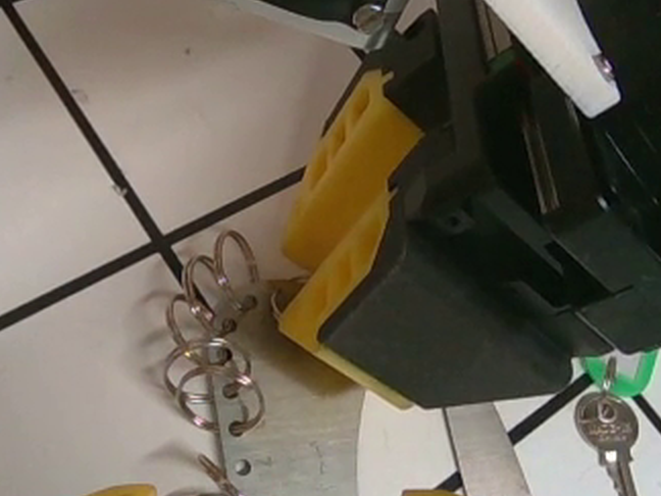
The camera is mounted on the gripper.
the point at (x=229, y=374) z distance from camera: 219 mm.
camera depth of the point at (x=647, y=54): 148 mm.
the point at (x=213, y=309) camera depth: 225 mm.
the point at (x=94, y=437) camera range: 202 mm.
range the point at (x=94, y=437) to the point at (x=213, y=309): 47 mm.
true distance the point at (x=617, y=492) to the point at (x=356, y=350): 105 mm.
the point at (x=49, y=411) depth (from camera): 201 mm.
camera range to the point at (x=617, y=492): 236 mm.
